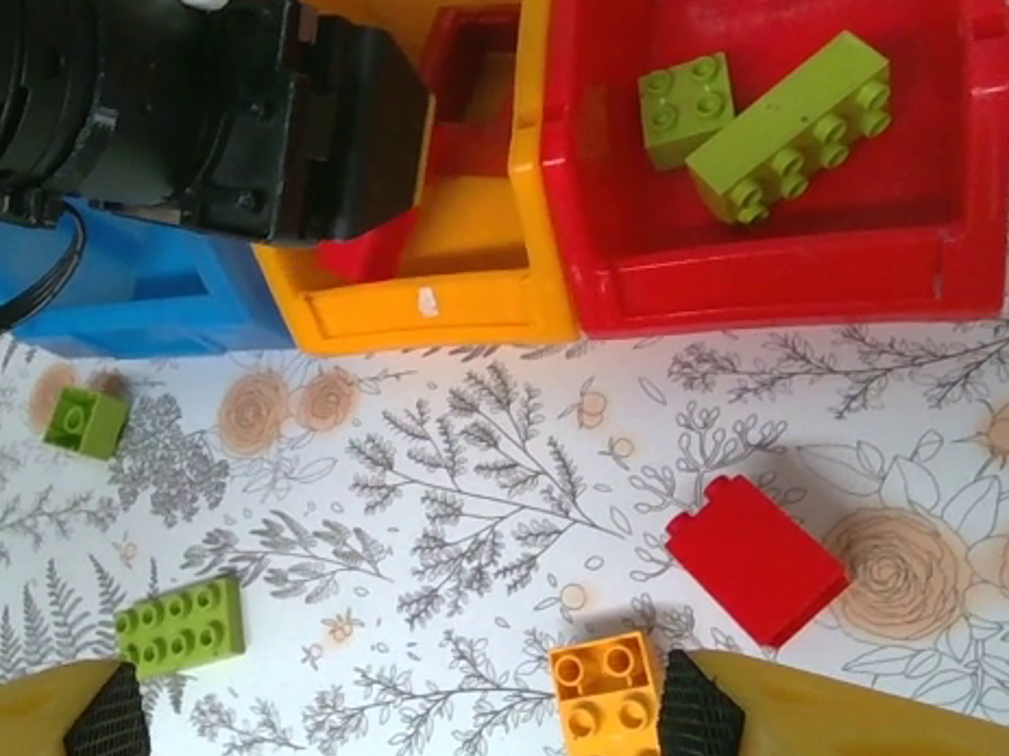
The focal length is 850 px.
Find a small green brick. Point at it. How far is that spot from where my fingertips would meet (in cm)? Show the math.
Where the fingertips would meet: pixel (402, 693), depth ≈ 9.3 cm
Small green brick: pixel (685, 105), depth ≈ 30.5 cm
Ahead = object depth - fingertip depth = 30.5 - 9.3 = 21.2 cm
Right of the fingertips ≈ 10.4 cm
Down from the fingertips ≈ -13.1 cm
Total distance = √(ahead² + right² + down²) = √(21.2² + 10.4² + (-13.1)²) = 27.0 cm
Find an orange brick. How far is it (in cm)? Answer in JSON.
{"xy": [626, 722], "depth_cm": 25.4}
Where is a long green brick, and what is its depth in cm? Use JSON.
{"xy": [787, 123], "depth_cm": 27.2}
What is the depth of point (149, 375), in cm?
44.0
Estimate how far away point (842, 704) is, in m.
0.075
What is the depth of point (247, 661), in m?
0.355
